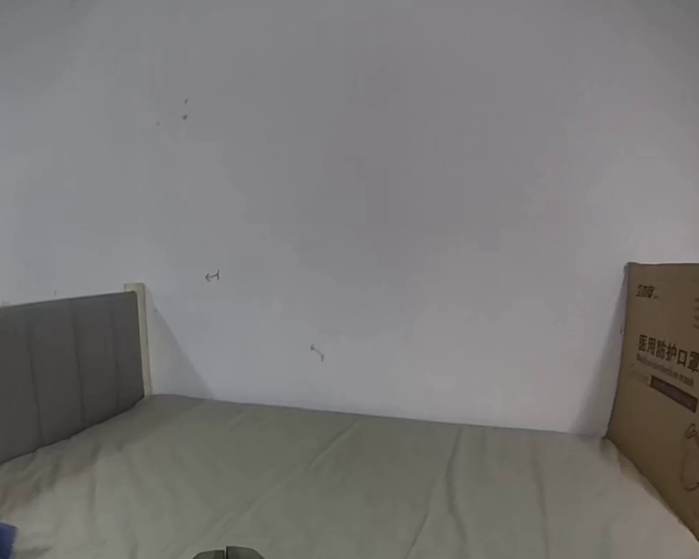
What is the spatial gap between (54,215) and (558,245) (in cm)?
173.6

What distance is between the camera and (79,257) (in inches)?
49.21

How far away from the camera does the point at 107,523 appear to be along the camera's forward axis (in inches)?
17.60

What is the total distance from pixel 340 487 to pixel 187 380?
749mm

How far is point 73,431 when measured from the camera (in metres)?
0.802

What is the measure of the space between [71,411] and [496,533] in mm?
1014

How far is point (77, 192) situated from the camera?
4.110 ft

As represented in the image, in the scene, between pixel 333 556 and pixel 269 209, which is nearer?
pixel 333 556

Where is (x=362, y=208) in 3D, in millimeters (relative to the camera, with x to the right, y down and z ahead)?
(43, -202, 1140)

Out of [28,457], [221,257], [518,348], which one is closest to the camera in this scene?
[28,457]

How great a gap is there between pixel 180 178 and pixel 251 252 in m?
0.353

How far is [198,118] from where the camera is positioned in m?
1.195

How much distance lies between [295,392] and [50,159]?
4.393ft

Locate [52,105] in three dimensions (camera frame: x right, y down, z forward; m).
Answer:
(-1.134, -0.824, 1.269)

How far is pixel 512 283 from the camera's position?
1.088 metres

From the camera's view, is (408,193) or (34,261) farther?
(34,261)

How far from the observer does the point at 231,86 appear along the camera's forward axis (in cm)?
118.0

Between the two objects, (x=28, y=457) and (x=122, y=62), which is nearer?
(x=28, y=457)

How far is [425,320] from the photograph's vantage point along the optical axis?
3.661ft

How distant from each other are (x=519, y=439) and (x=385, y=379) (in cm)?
41.4

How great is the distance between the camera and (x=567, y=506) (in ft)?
2.052

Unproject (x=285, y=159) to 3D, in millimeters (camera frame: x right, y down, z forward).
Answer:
(-173, -360, 1164)

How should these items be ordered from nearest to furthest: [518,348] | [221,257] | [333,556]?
1. [333,556]
2. [518,348]
3. [221,257]
